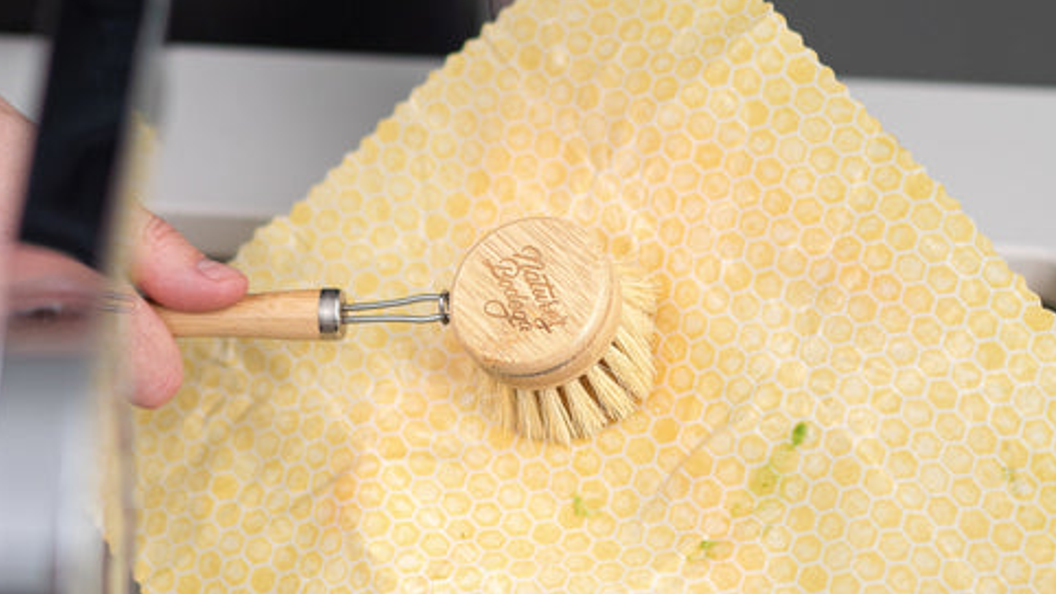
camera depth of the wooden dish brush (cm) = 92.5
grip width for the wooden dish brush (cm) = 6.3
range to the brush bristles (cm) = 93.5
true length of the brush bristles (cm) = 6.3
